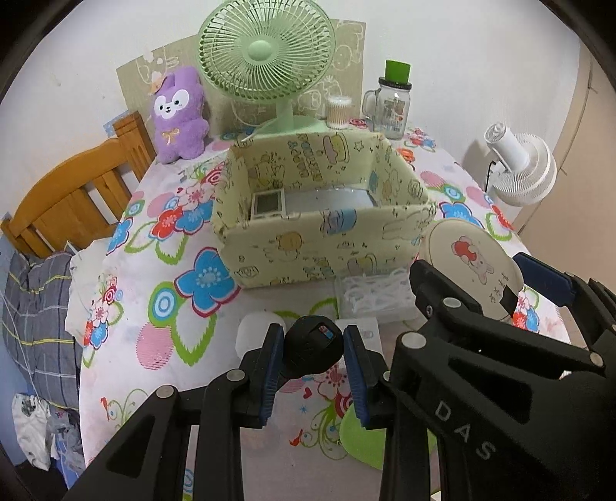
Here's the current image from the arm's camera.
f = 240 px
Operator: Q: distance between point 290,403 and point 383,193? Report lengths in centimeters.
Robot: 26 centimeters
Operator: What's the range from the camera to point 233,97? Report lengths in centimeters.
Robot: 31 centimeters
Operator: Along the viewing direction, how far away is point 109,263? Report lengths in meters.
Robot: 0.28 meters
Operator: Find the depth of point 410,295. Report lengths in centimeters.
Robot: 22 centimeters
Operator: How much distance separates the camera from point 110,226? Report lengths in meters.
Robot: 0.59 meters
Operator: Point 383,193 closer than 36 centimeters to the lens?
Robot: yes
